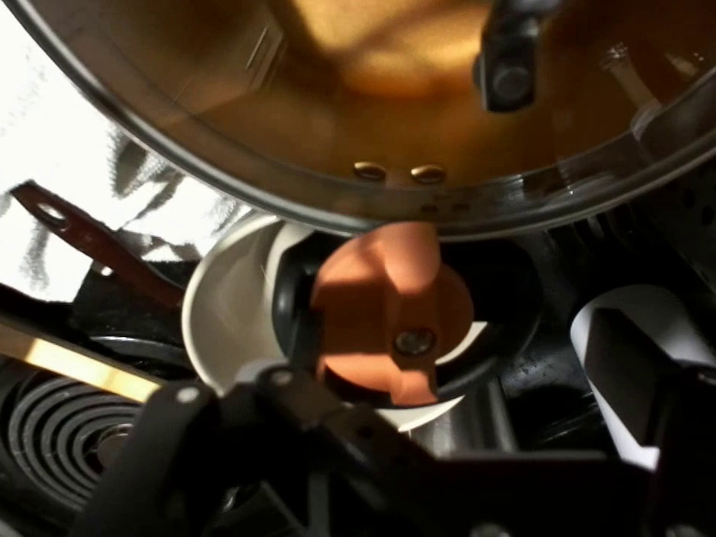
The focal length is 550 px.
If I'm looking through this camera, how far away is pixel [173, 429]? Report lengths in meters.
~0.099 m.
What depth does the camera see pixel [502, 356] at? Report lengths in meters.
~0.175 m.
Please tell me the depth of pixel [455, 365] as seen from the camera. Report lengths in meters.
~0.173 m.
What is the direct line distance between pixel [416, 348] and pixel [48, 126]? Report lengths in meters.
~0.167 m.
